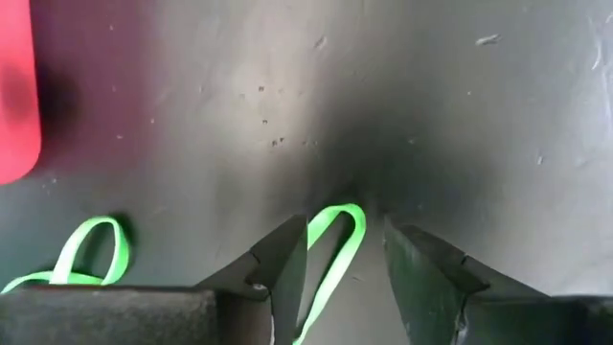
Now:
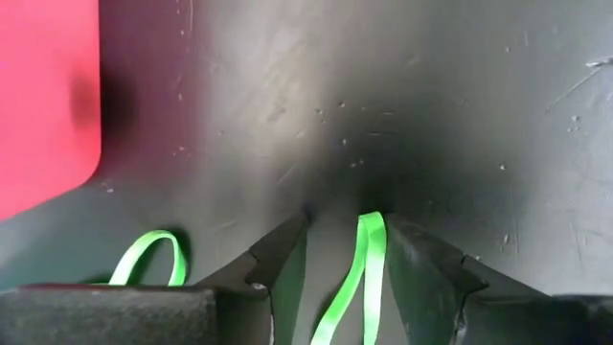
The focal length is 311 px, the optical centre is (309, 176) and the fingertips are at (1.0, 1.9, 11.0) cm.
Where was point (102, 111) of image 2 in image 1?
[42, 108]
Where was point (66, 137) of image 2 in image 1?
[2, 133]
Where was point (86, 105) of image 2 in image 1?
[22, 101]
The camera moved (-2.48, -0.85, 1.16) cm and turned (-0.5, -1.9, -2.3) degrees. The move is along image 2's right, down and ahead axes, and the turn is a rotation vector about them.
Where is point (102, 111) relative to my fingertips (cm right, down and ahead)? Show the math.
Same point in image 1: (42, 108)
Lens distortion: small
With the camera's turn undone = (42, 108) rotated by (0.5, 1.9, 2.3) degrees = (62, 97)
Parallax in x = 62 - 102 = -40 px
Pixels from centre = 62 - 309 = -247 px
Depth = (focal length × move right - pixels from centre × move ahead) / parallax = (311 × (-2.48) - (-247) × 1.16) / (-40) = (-771.28 - (-286.52)) / (-40) = -484.76 / (-40) = 12.1 cm
Right of the camera = (x - centre x) × depth / focal length = (102 - 309) × 12.1 / 311 = -8.1 cm
Down from the camera = (y - centre y) × depth / focal length = (111 - 176) × 12.1 / 311 = -2.5 cm
Offset = (right, down, depth) - fingertips = (-8.1, -2.5, 12.1) - (1.0, 1.9, 11.0) = (-9.1, -4.4, 1.1) cm
Would closing now pinch that exact spot? no
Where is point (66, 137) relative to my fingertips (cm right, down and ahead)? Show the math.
Same point in image 1: (2, 133)
Lens distortion: small
With the camera's turn undone = (2, 133) rotated by (0.5, 1.9, 2.3) degrees = (23, 120)
Parallax in x = 23 - 66 = -43 px
Pixels from centre = 23 - 309 = -286 px
Depth = (focal length × move right - pixels from centre × move ahead) / parallax = (311 × (-2.48) - (-286) × 1.16) / (-43) = (-771.28 - (-331.76)) / (-43) = -439.52 / (-43) = 10.2 cm
Right of the camera = (x - centre x) × depth / focal length = (66 - 309) × 10.2 / 311 = -8.0 cm
Down from the camera = (y - centre y) × depth / focal length = (137 - 176) × 10.2 / 311 = -1.3 cm
Offset = (right, down, depth) - fingertips = (-8.0, -1.3, 10.2) - (1.0, 1.9, 11.0) = (-9.0, -3.2, -0.8) cm
Would closing now pinch that exact spot? no
